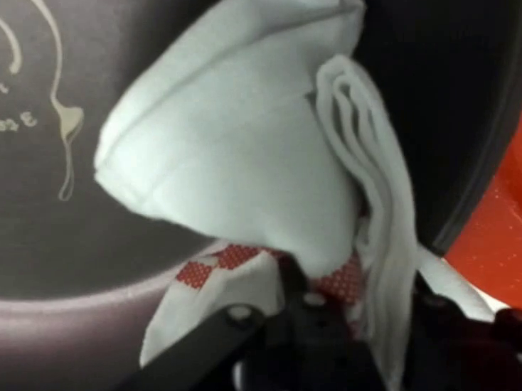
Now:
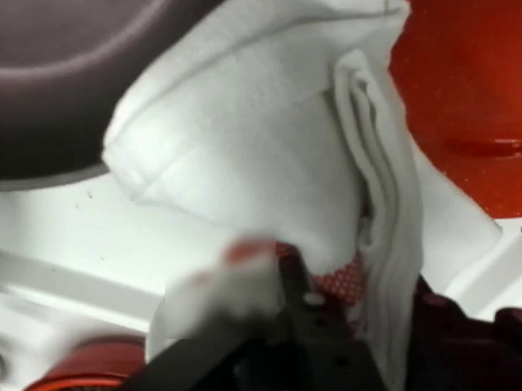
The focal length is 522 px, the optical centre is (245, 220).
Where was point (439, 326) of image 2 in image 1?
on the gripper
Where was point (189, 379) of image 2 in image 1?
on the gripper
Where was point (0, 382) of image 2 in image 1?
out of view
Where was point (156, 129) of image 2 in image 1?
moved
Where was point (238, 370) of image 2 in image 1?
on the gripper
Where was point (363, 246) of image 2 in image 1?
moved
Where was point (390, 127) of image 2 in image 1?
moved
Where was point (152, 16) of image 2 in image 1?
hidden
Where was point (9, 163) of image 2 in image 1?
out of view
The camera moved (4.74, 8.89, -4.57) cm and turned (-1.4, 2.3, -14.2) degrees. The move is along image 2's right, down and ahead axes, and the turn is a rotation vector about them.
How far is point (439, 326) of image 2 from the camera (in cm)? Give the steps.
Match in image 1: it moves with the camera, so can't triangulate
Estimated depth ≈ 11.8 cm
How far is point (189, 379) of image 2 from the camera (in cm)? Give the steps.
Match in image 1: it moves with the camera, so can't triangulate
Estimated depth ≈ 9.9 cm
